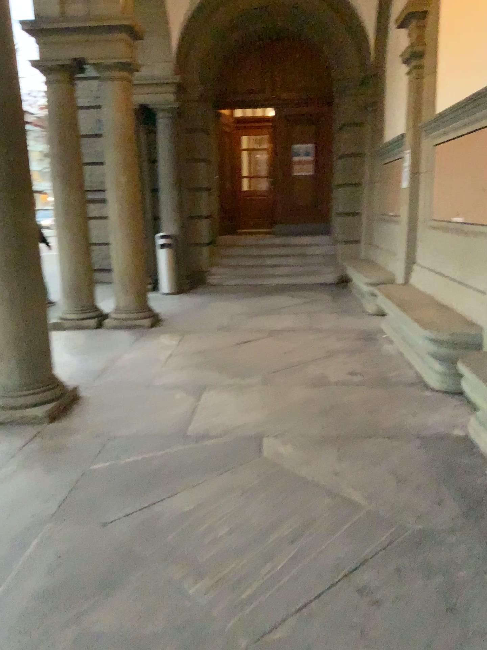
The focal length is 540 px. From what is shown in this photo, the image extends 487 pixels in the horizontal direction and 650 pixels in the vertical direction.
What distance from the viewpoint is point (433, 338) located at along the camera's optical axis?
4.18m

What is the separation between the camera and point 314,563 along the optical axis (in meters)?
2.21

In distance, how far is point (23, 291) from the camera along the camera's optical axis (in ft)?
12.4

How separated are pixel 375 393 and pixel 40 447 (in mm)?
2412

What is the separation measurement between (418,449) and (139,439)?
5.62 ft

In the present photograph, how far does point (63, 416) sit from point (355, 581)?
2.43m

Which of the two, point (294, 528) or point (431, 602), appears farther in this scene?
point (294, 528)

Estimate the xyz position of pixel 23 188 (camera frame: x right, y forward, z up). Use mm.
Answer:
(-1498, 3682, 886)

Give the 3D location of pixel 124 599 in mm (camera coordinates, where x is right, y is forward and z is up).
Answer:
(-445, 2033, -1059)

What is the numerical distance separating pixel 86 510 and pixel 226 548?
76 cm

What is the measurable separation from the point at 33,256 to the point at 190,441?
1.72 metres

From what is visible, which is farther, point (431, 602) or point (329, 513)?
point (329, 513)

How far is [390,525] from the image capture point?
2451 millimetres

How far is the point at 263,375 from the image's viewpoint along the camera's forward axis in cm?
457

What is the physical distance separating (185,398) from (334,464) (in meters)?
1.44

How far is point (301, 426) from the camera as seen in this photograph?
3.56 meters

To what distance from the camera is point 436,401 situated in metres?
3.95

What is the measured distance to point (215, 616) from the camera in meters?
1.94

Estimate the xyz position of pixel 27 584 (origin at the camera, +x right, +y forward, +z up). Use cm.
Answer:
(-84, 212, -105)

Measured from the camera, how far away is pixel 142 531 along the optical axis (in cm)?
246
